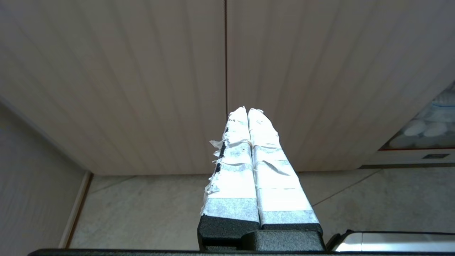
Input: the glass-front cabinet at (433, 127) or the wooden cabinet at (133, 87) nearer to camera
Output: The wooden cabinet.
